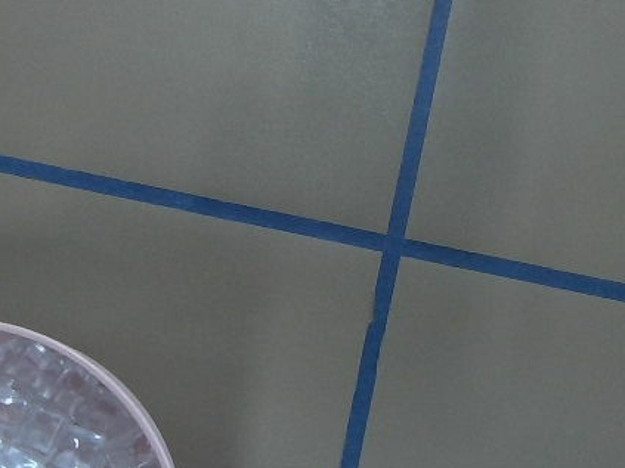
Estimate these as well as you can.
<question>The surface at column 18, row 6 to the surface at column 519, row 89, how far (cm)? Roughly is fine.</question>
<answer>Around 30cm.</answer>
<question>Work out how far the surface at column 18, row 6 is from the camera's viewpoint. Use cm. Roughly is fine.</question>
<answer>Looks like 39cm.</answer>
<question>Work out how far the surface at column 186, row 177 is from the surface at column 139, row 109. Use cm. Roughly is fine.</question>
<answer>Estimated: 5cm.</answer>
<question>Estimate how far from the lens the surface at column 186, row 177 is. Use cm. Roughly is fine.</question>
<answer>It's about 39cm away.</answer>
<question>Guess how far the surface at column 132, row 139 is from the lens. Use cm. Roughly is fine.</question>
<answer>Around 39cm.</answer>
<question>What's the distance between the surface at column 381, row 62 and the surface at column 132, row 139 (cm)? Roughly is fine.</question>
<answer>About 15cm.</answer>
